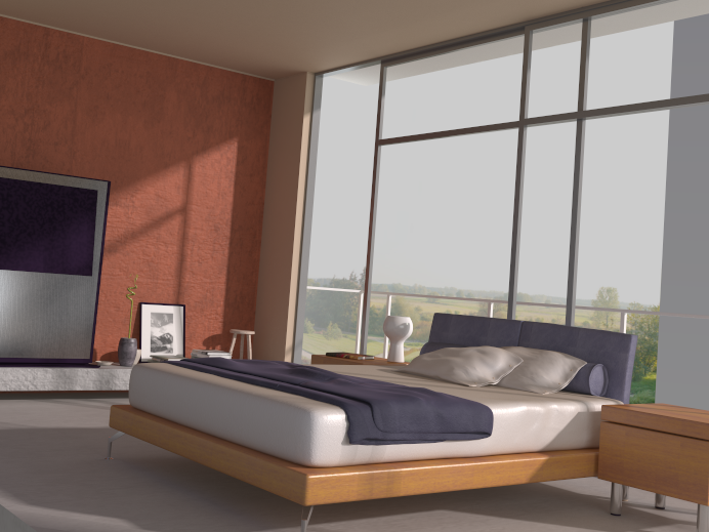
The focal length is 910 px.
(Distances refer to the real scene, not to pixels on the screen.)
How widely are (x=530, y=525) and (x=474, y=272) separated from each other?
21253mm

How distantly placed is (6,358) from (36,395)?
2.03 feet

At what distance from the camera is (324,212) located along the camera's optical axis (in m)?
25.7

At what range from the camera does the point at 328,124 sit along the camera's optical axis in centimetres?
2577

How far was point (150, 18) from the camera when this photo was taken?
7322mm

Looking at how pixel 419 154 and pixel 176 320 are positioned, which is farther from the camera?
pixel 419 154

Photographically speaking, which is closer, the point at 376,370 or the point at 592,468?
the point at 592,468

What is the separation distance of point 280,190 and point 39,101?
2423 mm

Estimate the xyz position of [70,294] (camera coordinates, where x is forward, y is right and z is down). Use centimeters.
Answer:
(748, -235, 24)

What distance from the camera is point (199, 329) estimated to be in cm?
874

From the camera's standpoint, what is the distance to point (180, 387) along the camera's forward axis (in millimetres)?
4714

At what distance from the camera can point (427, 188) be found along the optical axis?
25650mm

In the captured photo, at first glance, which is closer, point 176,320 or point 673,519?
point 673,519

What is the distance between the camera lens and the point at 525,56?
670 cm

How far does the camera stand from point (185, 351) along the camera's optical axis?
8.66 meters

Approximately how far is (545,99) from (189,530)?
23.3 m

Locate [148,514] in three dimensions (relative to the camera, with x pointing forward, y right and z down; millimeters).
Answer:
(4120, -928, 1113)

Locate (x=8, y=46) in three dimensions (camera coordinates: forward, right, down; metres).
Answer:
(7.54, -2.92, -1.85)

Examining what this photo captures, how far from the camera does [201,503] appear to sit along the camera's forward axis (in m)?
4.39

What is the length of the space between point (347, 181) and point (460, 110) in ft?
12.5

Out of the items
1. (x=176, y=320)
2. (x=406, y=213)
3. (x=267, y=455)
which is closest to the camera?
(x=267, y=455)

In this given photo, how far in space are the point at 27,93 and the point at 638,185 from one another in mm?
20902

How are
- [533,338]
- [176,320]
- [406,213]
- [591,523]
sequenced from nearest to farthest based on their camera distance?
[591,523] → [533,338] → [176,320] → [406,213]
